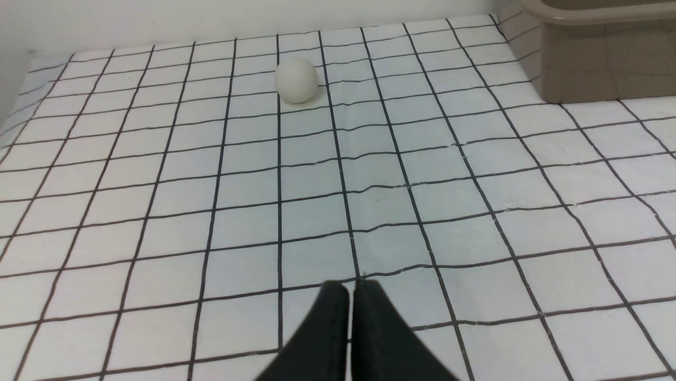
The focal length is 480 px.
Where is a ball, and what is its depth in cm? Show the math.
Location: (297, 80)
Edges: (291, 59), (301, 102)
Size in the image = √((301 − 291)² + (102 − 59)²) = 44 px
Physical size ≈ 3.9 cm
Distance = focal length × physical size ÷ size in the image = 480 × 3.9 ÷ 44 = 42.5 cm
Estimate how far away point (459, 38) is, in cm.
50.5
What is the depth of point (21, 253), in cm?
32.1
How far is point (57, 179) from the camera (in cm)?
37.8
